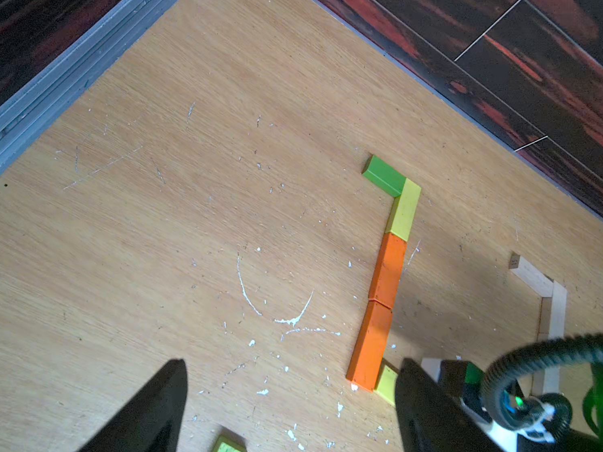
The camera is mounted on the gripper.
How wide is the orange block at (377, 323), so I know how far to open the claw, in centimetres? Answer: Around 3.5 centimeters, I'd say.
